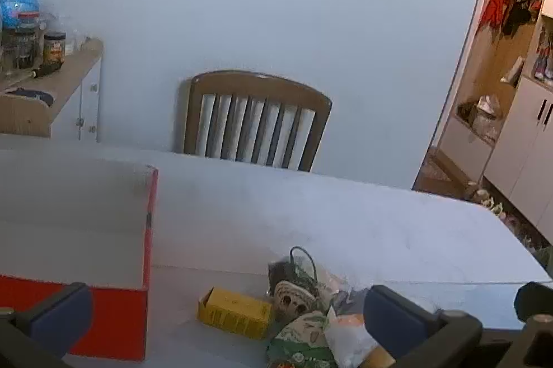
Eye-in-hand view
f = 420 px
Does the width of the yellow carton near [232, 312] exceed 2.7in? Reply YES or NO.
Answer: NO
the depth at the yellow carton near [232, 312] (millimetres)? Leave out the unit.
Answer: 428
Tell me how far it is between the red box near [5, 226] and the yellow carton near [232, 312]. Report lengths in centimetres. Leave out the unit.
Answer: 32.3
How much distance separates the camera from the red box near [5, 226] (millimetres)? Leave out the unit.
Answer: 502
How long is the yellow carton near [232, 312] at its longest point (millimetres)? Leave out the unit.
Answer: 79
